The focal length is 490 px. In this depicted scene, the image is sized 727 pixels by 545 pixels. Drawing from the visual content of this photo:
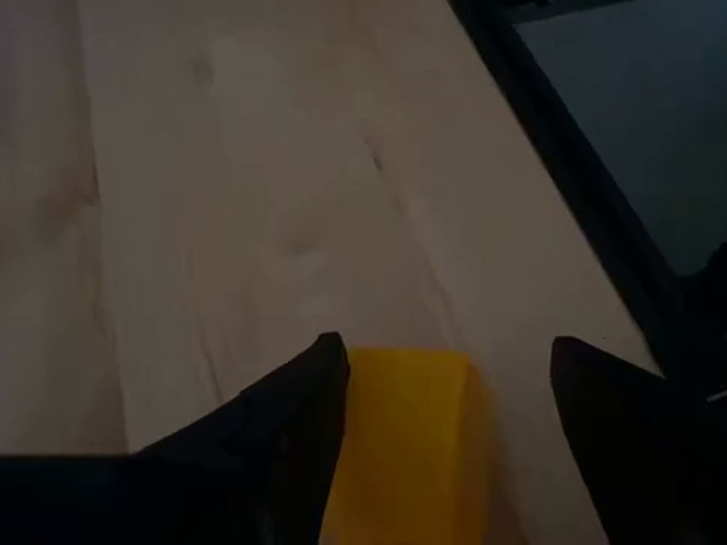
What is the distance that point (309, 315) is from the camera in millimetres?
150

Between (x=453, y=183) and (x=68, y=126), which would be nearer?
(x=453, y=183)

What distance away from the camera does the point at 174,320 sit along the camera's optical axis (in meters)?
0.15

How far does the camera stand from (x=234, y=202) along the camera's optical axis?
171 millimetres

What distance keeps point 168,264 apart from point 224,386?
0.05m

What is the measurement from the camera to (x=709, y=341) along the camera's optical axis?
129mm

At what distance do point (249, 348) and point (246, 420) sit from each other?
0.265ft

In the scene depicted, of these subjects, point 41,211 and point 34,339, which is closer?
point 34,339

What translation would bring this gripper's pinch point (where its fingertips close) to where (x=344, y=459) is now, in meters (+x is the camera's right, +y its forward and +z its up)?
(-0.025, 0.002, -0.022)

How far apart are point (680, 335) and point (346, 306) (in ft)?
0.32

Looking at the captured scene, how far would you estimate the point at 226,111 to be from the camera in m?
0.19

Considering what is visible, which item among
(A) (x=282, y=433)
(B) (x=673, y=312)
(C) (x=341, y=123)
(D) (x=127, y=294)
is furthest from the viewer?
(C) (x=341, y=123)

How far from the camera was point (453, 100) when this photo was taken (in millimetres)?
184

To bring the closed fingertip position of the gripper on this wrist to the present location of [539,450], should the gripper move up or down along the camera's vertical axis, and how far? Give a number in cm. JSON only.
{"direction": "down", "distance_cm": 2.8}

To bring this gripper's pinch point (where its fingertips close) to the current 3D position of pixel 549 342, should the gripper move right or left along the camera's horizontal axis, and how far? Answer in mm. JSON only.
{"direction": "right", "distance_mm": 33}

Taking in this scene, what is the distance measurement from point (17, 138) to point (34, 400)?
4.01 inches

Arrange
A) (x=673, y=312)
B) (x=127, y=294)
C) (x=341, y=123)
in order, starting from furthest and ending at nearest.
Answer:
1. (x=341, y=123)
2. (x=127, y=294)
3. (x=673, y=312)

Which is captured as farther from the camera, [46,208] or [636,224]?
[46,208]

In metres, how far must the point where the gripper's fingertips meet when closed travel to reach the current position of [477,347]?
0.04

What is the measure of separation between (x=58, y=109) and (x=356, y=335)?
0.15 metres

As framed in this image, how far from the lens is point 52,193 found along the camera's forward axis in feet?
0.59

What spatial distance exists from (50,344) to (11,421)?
0.074 feet

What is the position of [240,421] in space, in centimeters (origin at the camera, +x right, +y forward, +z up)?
(-1.6, 6.8, -2.0)

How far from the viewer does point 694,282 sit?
0.14 m

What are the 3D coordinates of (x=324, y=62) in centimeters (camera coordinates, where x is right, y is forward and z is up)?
(-1.5, 19.8, 8.4)

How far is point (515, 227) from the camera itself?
15.7 centimetres

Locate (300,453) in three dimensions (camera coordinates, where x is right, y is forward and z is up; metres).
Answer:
(-0.009, 0.073, -0.027)
